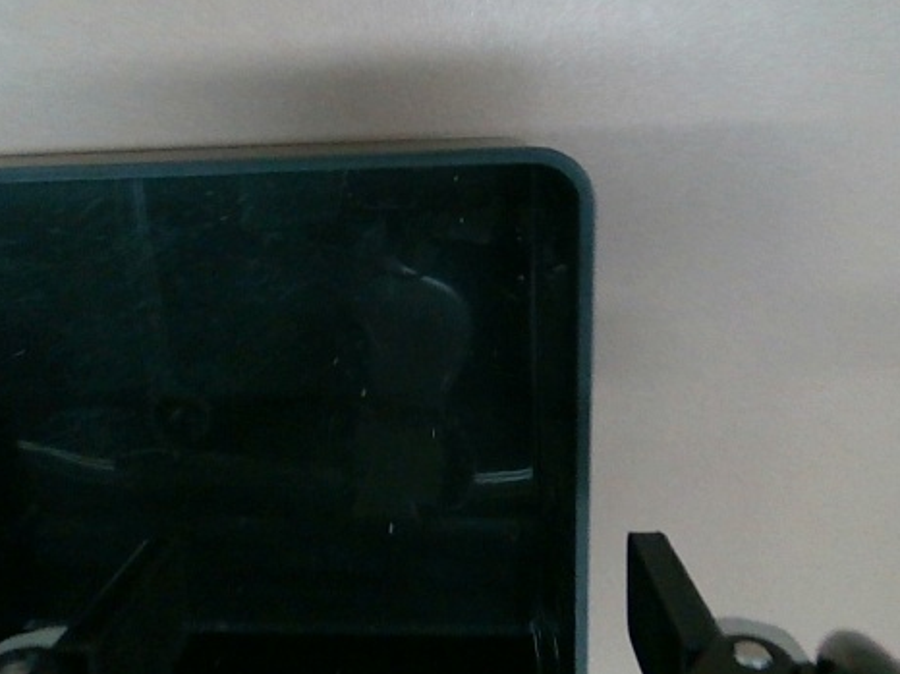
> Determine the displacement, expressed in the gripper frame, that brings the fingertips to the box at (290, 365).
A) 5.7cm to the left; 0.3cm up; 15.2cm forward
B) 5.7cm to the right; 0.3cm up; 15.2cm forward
A
